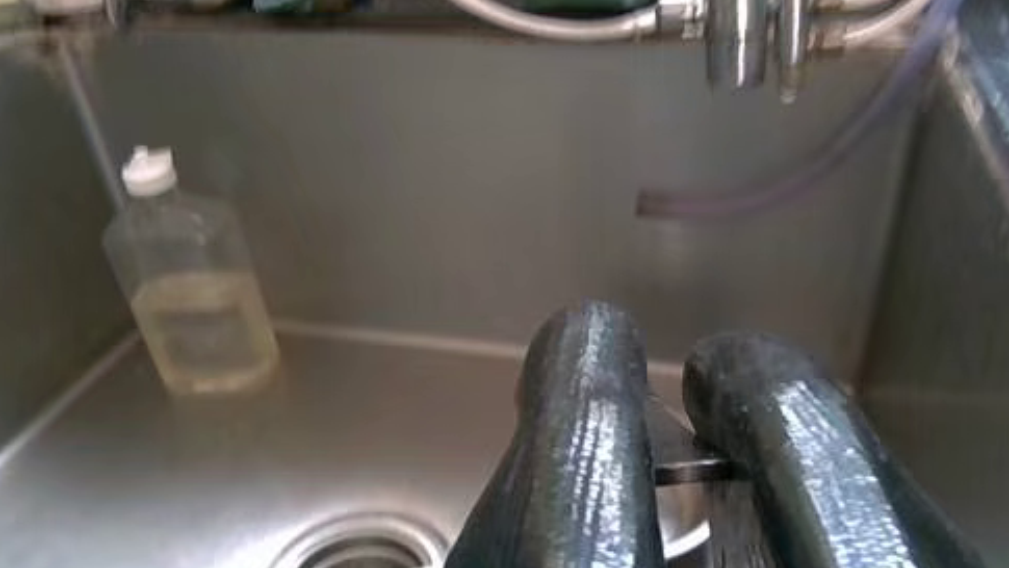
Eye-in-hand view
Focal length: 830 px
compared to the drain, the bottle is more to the left in this shot.
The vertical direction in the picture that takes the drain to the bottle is up.
